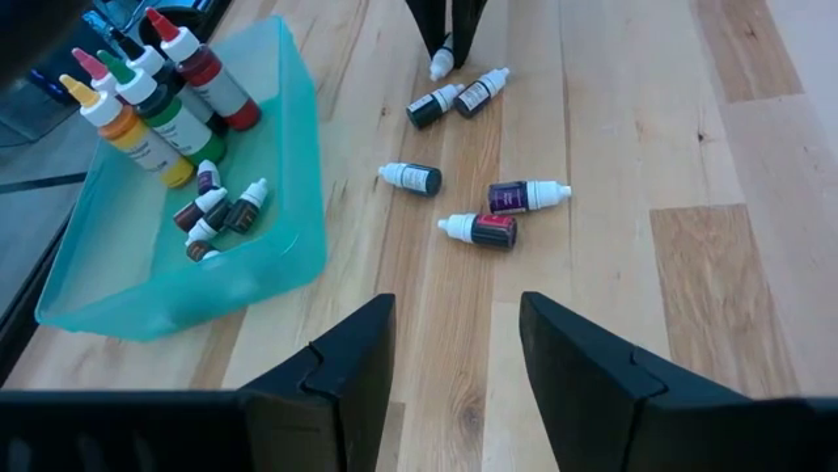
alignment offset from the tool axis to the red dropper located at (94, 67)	Left by 28.5 cm / up by 7.1 cm
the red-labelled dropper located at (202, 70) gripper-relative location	Left by 20.2 cm / up by 7.0 cm / forward by 29.6 cm
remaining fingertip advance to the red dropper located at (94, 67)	28.3 cm
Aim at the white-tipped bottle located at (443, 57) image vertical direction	Up
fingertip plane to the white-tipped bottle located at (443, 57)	28.2 cm
